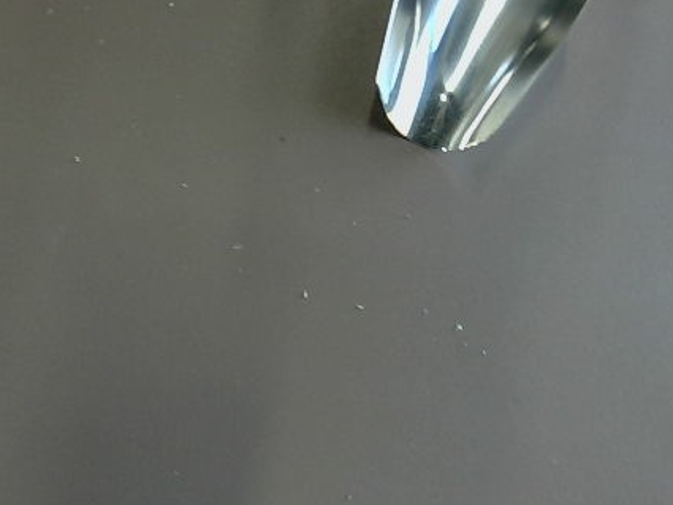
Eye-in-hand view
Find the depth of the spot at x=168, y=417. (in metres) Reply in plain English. Depth: 0.370 m.
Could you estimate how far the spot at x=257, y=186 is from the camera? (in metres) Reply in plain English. Depth: 0.387 m.
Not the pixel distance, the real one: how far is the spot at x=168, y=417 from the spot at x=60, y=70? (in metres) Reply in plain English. Just about 0.191 m.
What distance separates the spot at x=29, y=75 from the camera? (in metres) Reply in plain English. It's roughly 0.392 m from the lens.
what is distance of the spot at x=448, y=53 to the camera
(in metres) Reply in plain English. That's 0.377 m.
